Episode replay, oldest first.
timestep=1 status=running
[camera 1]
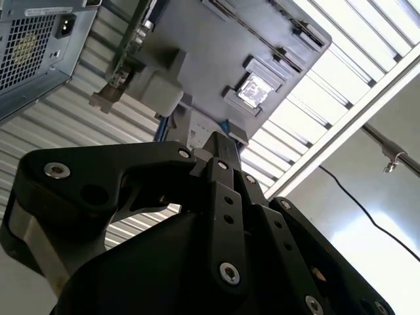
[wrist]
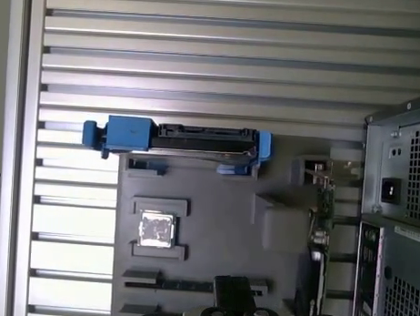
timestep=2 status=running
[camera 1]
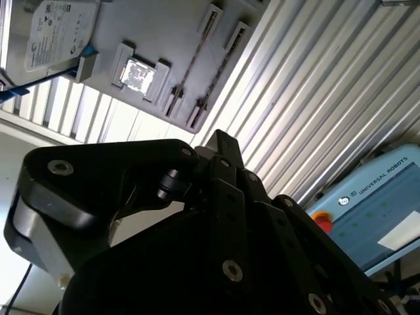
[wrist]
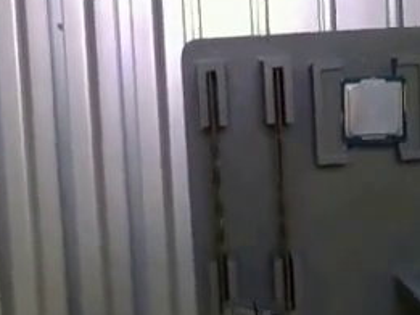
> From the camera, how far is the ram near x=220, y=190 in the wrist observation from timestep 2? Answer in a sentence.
The range from the camera to the ram near x=220, y=190 in the wrist observation from timestep 2 is 36.7 centimetres.
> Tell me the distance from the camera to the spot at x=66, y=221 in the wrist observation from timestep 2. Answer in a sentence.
Along the camera's viewing axis, the spot at x=66, y=221 in the wrist observation from timestep 2 is 37.7 centimetres out.
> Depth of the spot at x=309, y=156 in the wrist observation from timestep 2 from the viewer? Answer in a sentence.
Seen from the camera, the spot at x=309, y=156 in the wrist observation from timestep 2 lies at a depth of 36.6 centimetres.
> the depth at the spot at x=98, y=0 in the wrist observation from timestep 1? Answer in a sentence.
The distance from the camera to the spot at x=98, y=0 in the wrist observation from timestep 1 comes out to 38.5 centimetres.
